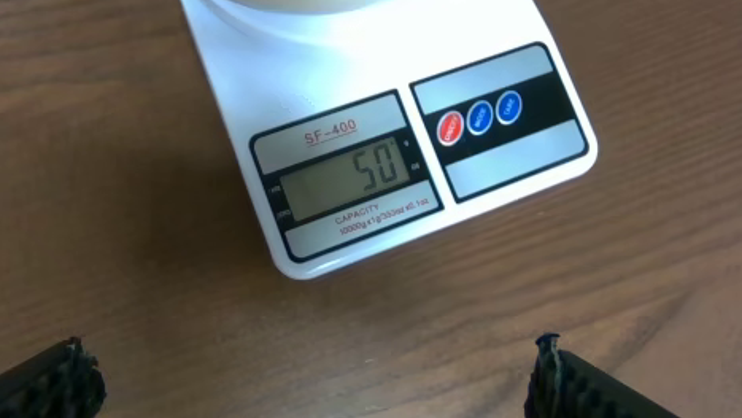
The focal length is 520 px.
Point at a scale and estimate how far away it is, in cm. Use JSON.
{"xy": [401, 108], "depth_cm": 22.1}
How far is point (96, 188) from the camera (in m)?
0.23
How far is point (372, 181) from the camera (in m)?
0.22
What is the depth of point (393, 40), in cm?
22.6
